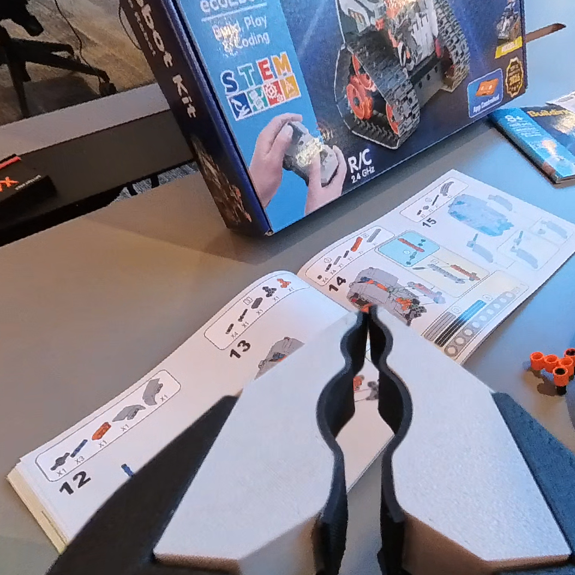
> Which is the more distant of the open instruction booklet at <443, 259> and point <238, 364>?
open instruction booklet at <443, 259>
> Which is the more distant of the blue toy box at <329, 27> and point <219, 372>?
blue toy box at <329, 27>
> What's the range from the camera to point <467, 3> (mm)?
358
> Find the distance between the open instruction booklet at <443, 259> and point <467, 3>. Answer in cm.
21.2
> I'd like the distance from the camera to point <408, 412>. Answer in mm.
85
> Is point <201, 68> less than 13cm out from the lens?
no
